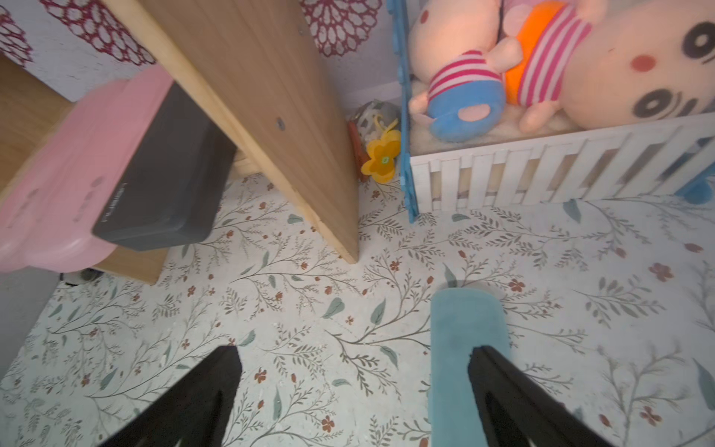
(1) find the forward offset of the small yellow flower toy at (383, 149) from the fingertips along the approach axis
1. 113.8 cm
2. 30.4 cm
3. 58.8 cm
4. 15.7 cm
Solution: 2. 30.4 cm
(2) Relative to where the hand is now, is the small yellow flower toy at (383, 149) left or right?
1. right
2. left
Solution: 1. right
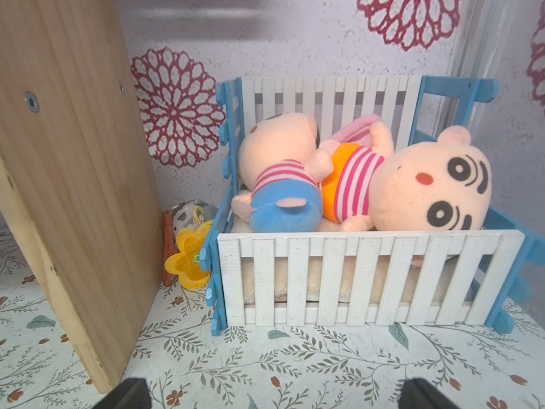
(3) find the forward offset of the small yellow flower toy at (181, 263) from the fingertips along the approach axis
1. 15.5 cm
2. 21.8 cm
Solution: 2. 21.8 cm
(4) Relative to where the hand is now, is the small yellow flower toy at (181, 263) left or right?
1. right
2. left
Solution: 2. left
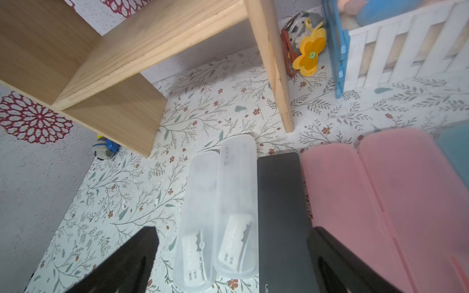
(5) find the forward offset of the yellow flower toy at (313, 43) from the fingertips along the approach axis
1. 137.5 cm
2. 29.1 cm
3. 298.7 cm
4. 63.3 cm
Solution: 2. 29.1 cm
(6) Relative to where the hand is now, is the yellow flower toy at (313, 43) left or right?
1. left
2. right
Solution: 2. right
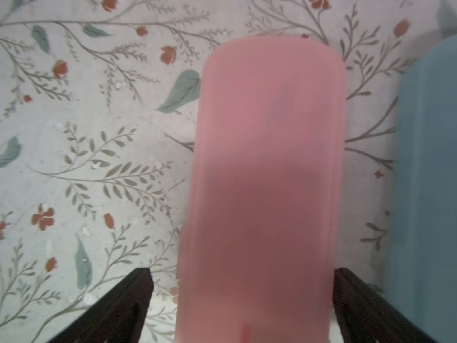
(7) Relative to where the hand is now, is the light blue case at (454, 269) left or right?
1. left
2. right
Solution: 2. right
